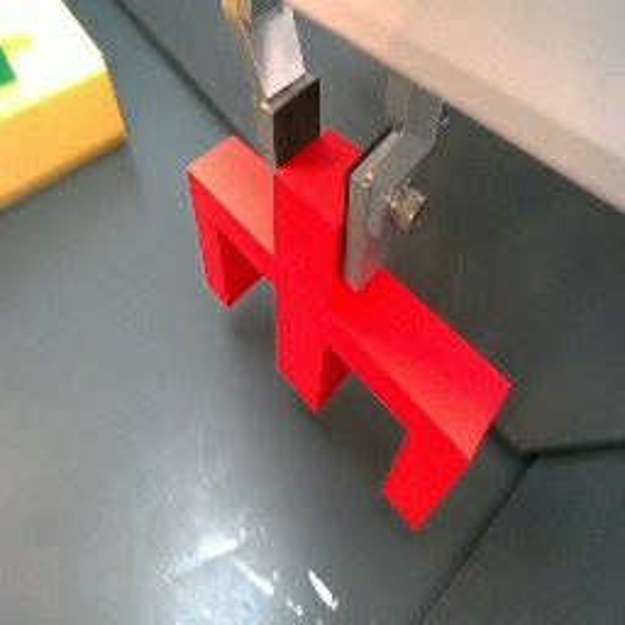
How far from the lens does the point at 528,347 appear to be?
0.214 meters

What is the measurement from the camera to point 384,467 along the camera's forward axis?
220mm

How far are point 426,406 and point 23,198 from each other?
333mm

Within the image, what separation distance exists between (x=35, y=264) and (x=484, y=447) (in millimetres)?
321

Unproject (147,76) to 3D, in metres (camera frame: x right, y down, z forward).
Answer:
(-0.162, -0.181, 0.387)

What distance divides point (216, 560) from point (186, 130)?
0.912 feet

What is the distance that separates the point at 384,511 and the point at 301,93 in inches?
6.51

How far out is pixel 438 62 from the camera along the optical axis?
2.86 inches

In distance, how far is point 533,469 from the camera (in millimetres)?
211

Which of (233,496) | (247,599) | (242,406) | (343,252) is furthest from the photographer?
(242,406)

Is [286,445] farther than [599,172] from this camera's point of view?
Yes

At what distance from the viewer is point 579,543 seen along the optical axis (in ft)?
0.567

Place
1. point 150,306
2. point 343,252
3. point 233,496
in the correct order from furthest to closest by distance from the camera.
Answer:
point 150,306, point 233,496, point 343,252

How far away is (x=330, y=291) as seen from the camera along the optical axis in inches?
5.65

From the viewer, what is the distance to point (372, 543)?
202 millimetres

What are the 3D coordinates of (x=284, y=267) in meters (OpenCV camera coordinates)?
(-0.009, -0.014, 0.159)

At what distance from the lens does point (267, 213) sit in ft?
0.576

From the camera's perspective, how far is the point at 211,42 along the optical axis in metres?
0.353

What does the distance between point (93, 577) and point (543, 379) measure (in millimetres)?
250

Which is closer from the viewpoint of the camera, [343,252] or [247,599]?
[343,252]

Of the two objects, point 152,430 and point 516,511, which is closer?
point 516,511

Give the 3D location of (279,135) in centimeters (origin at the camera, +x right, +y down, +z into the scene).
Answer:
(-0.9, -4.7, 13.3)

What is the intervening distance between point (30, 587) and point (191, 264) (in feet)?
0.548
